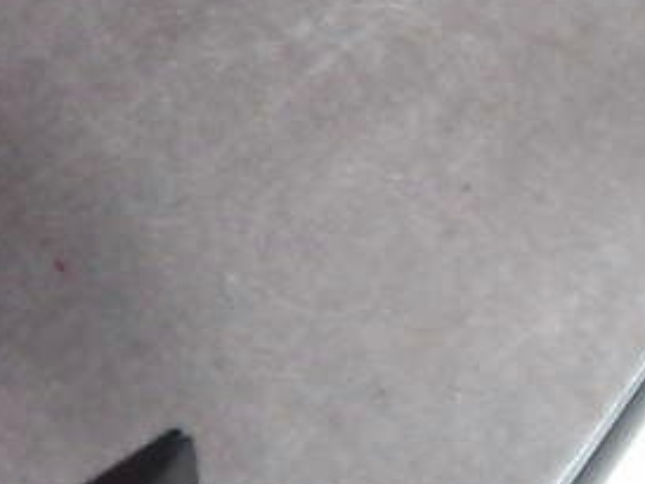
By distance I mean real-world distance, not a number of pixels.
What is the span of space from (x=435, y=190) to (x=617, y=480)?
109mm

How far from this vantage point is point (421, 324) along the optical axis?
12.88 inches

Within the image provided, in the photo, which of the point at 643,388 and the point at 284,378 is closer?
the point at 284,378

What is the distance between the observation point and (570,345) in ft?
1.119

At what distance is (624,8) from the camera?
0.388m

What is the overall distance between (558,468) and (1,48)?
0.202 metres

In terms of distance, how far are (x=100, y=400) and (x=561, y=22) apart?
0.667 feet

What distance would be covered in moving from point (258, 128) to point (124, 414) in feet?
0.299

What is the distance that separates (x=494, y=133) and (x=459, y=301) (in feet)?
0.198

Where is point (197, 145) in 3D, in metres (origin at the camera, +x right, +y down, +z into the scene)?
(-0.036, -0.028, 0.320)

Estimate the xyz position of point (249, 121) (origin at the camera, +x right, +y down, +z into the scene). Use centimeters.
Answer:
(-2.2, -3.6, 32.7)

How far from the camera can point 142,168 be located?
12.34 inches

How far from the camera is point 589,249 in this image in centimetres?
35.4

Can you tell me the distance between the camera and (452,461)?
0.318 metres

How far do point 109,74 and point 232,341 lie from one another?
0.084 meters

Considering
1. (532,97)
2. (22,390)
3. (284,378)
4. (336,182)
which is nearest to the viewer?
(22,390)

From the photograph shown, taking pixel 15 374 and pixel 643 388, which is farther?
pixel 643 388

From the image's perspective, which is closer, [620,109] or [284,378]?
[284,378]

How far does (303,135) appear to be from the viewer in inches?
13.06

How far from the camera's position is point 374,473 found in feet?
1.018

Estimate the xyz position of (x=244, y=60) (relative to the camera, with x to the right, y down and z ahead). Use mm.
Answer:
(-23, -55, 332)

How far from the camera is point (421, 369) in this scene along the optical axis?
0.323 metres

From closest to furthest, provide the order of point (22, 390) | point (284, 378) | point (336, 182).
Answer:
point (22, 390)
point (284, 378)
point (336, 182)
